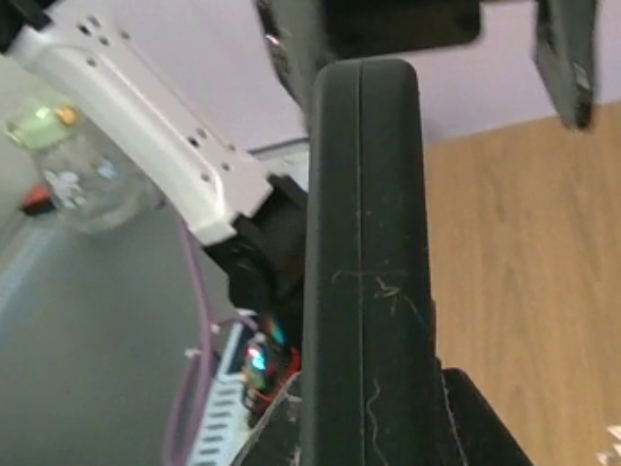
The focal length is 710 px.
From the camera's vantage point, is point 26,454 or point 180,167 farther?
point 26,454

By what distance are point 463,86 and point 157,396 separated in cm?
45.5

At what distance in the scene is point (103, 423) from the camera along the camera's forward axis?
0.65 metres

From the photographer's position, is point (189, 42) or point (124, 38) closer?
point (124, 38)

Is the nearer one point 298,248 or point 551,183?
point 298,248

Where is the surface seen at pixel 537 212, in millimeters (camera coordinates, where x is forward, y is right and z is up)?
(625, 207, 19)

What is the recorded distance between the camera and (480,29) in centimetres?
22.4

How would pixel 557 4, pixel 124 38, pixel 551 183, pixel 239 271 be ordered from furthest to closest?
pixel 551 183, pixel 239 271, pixel 124 38, pixel 557 4

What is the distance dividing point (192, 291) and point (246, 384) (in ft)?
0.58

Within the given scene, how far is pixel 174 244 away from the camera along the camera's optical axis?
0.82 m

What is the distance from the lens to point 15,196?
1.06 metres

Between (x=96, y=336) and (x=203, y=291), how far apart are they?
12.2 centimetres

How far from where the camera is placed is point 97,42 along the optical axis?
0.48 m

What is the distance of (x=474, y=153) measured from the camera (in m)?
0.73

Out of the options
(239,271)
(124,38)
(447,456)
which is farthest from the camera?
(239,271)

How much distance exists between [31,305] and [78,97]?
0.43 meters

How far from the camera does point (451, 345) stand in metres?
0.56

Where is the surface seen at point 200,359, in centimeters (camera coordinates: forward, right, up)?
(66.5, -9.9, -11.4)

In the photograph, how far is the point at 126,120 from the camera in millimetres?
498

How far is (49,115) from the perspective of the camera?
2.709 ft

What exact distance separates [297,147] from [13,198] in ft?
1.51

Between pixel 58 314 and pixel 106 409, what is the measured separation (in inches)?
7.40

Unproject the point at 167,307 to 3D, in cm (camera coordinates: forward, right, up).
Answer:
(74.2, -14.4, -7.4)
